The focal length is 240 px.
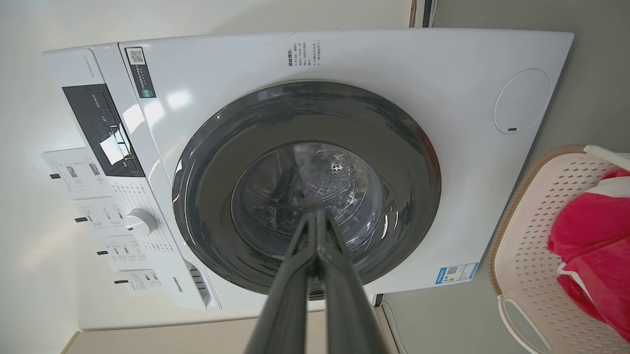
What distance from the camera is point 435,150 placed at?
388 mm

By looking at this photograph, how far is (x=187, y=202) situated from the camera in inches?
14.75

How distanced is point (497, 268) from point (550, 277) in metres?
0.075

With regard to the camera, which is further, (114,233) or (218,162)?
(114,233)

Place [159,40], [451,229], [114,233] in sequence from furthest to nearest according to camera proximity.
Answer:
[114,233] → [451,229] → [159,40]

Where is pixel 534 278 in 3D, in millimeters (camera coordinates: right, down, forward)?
(341, 158, 357)

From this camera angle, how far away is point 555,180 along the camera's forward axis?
0.954ft

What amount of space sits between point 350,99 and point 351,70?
53mm

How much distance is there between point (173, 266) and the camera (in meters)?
0.502

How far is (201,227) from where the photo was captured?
412mm

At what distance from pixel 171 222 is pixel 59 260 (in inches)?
42.62

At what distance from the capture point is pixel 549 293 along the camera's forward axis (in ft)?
1.117

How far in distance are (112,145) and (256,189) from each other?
0.760ft

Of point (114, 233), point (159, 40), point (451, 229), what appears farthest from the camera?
point (114, 233)

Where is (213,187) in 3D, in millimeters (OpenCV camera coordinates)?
(-156, 16, 373)

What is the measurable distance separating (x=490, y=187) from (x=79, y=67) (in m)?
0.668

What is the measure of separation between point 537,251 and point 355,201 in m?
0.288

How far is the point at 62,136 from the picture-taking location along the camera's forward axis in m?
0.769

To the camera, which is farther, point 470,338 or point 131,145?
point 470,338

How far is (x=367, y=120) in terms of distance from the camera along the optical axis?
1.053 feet

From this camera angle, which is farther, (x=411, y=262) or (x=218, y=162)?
(x=411, y=262)

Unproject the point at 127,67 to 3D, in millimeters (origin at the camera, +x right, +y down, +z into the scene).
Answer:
(-246, -145, 307)

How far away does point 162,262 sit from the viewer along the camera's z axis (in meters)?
0.499
